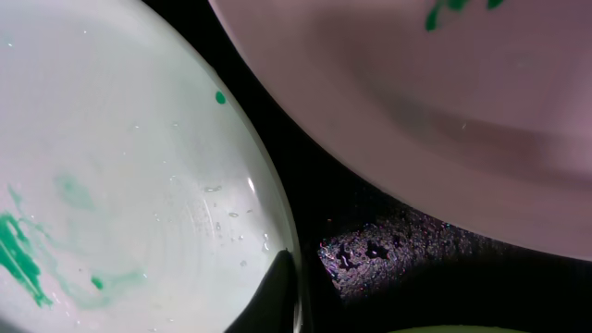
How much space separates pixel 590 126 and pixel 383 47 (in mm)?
53

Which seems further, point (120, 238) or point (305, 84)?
point (120, 238)

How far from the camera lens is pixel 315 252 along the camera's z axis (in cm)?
9.8

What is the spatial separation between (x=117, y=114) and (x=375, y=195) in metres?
0.08

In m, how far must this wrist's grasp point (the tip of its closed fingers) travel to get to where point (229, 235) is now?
0.02

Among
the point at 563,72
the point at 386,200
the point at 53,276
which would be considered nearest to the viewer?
the point at 563,72

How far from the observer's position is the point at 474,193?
73 millimetres

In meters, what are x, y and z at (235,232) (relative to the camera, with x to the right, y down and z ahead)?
(-0.019, 0.022, 0.097)

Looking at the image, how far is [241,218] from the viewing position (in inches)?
3.73

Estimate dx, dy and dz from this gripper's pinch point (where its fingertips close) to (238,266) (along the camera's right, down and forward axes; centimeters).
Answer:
(-1.8, 0.0, 0.7)

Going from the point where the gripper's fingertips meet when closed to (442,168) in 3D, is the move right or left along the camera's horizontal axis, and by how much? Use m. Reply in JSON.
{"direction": "right", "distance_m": 0.036}

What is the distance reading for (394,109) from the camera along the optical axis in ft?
0.24

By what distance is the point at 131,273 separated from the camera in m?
0.11

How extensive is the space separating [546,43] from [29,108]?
0.496 feet

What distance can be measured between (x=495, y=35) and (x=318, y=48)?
4.1 centimetres

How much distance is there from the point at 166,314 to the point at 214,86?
9.3 cm

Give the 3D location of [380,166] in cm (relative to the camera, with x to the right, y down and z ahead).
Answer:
(2.1, 0.0, 7.2)

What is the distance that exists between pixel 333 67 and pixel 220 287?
0.08 m

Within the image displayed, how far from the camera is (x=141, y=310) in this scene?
12.0 cm

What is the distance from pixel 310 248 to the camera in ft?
0.32

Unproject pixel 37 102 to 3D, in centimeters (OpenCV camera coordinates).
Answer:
(-8.5, -2.1, 9.8)

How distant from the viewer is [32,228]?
0.388 ft

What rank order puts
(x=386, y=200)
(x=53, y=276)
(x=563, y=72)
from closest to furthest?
(x=563, y=72), (x=386, y=200), (x=53, y=276)

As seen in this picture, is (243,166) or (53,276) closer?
(243,166)

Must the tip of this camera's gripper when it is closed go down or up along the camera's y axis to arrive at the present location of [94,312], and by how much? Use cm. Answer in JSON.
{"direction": "down", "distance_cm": 2.9}

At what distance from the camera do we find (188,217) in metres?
0.10

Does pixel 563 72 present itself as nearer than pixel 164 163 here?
Yes
